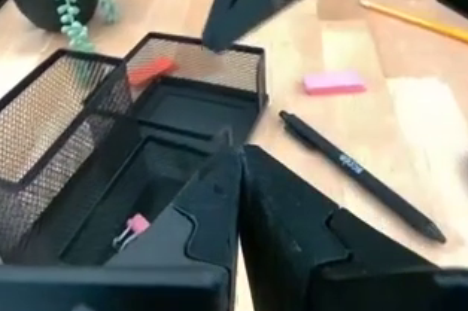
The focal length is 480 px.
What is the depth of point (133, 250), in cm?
6.1
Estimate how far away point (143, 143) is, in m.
0.322
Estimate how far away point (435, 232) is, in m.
0.275
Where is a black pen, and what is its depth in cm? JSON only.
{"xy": [358, 174], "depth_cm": 31.7}
